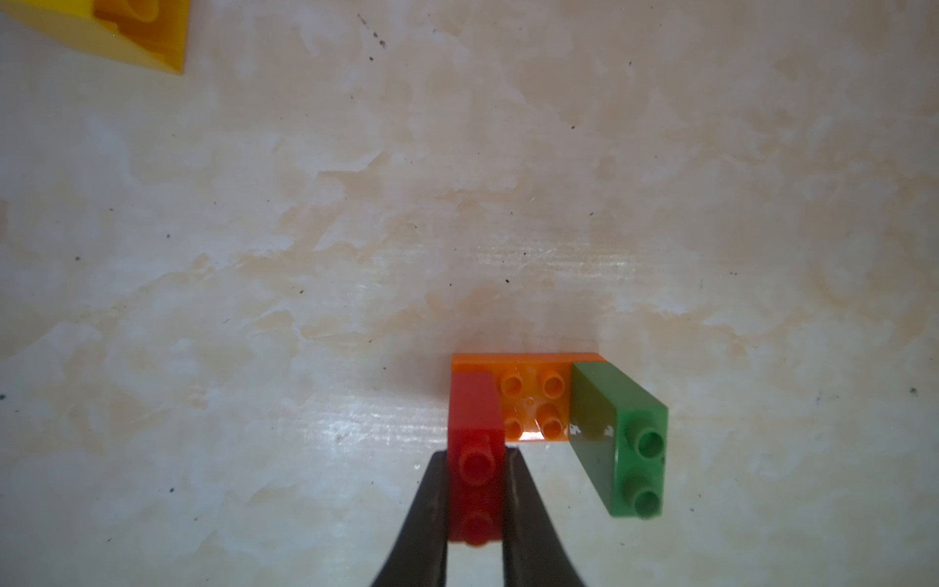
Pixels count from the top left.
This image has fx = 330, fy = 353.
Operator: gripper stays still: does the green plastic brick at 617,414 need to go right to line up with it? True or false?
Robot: False
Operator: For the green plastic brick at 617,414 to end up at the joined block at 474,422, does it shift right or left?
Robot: left
